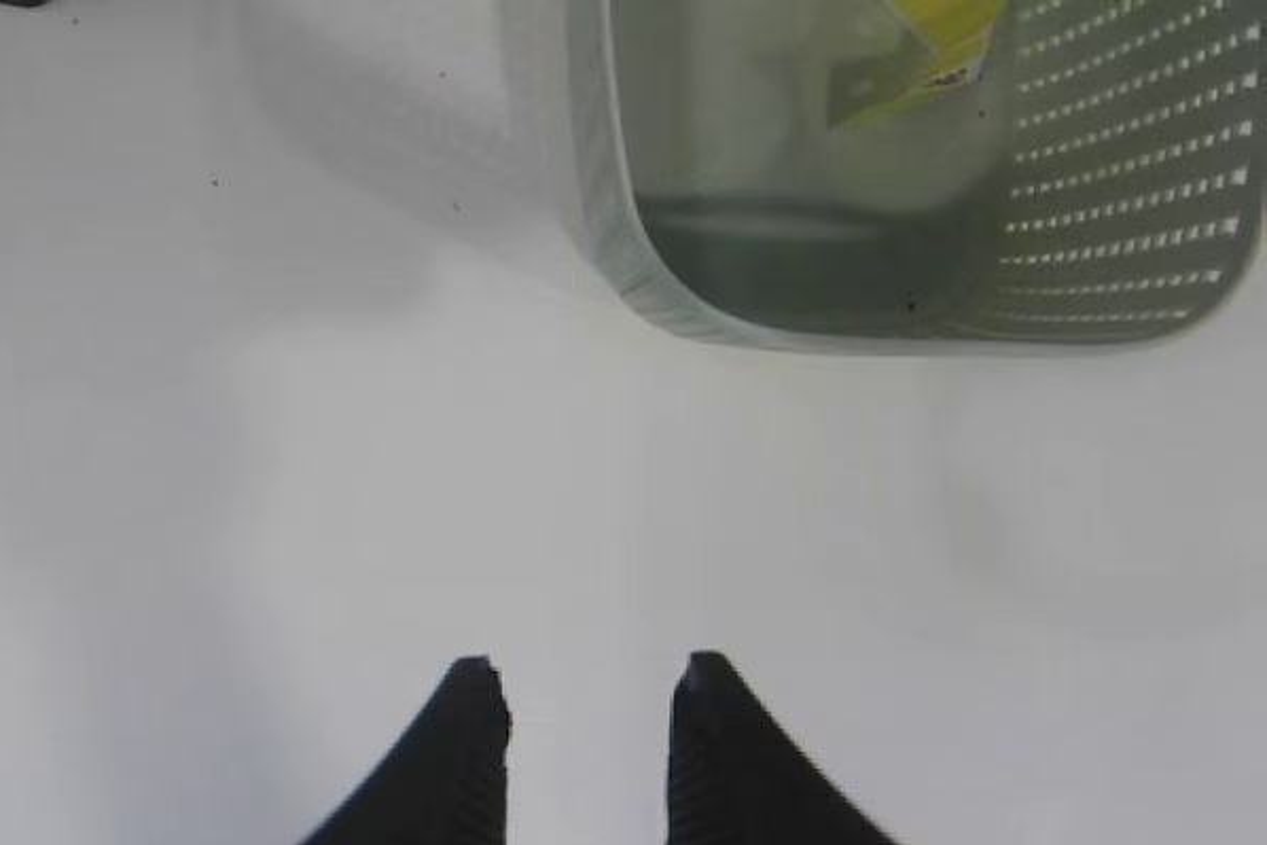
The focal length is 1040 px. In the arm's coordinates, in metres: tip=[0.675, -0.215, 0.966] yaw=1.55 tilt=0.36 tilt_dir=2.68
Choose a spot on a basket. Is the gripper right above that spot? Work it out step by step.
Basket: pixel (632, 236)
Spot straight below the gripper: (471, 497)
Gap right in the image ≈ 0.027 m
Gap up in the image ≈ 0.064 m
Image right, in the arm's axes = (cos(yaw), sin(yaw)) = (cos(1.55), sin(1.55)) = (0.021, 1.000)
Image up, in the arm's axes = (-sin(yaw), cos(yaw)) = (-1.000, 0.021)
Move = gap right × image right + gap up × image up = 0.027 × (0.021, 1.000) + 0.064 × (-1.000, 0.021) = (-0.063, 0.028) m
New position = tip + move = (0.675, -0.215) + (-0.063, 0.028) = (0.612, -0.187) m
Distance to move = √((-0.063)² + 0.028²) = 0.069 m
Lined up (within 0.02 m)? 0.069 ≥ 0.02, so no
